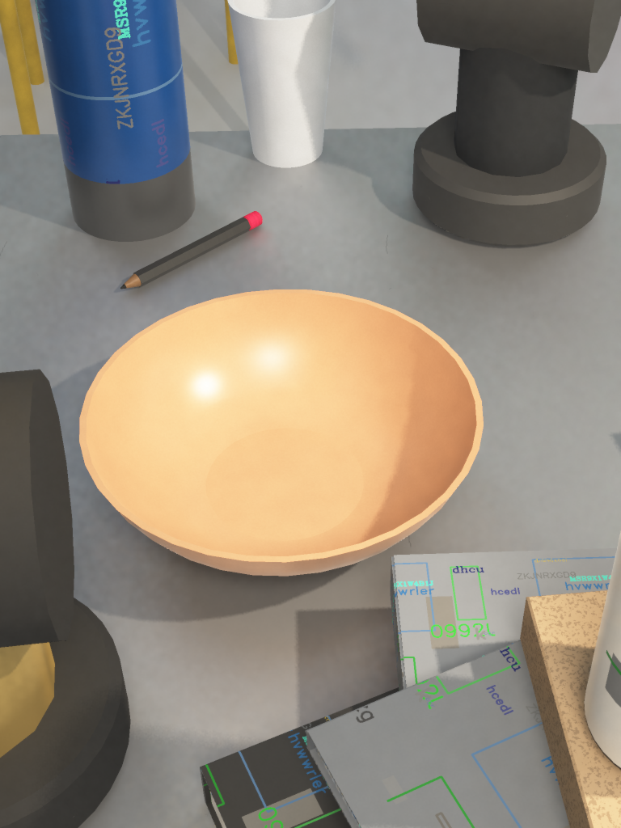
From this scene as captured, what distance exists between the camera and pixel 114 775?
46.7 cm

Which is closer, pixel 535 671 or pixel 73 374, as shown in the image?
pixel 535 671

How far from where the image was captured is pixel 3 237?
29.44 inches

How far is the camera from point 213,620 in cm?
52.9

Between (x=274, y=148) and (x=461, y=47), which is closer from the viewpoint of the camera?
(x=461, y=47)

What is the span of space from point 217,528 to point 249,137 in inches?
14.07

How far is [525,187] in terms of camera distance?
0.712 metres

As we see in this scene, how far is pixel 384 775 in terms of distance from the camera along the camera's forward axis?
16.02 inches

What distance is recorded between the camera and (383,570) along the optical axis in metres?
0.548

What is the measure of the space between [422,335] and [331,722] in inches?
8.96

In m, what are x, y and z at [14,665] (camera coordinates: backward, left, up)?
(-0.423, 0.101, -0.086)

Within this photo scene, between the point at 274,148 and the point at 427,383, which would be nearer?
the point at 427,383

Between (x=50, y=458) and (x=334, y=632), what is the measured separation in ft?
0.556

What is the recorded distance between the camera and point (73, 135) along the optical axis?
0.703 meters

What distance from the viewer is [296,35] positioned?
731mm

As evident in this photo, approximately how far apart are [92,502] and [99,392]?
0.176 ft

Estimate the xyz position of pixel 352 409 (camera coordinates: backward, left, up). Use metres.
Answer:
(-0.613, -0.021, 0.002)

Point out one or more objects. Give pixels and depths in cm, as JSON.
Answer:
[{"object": "bowl", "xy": [281, 430], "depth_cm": 61.0}, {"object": "cup", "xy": [285, 75], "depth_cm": 75.0}]
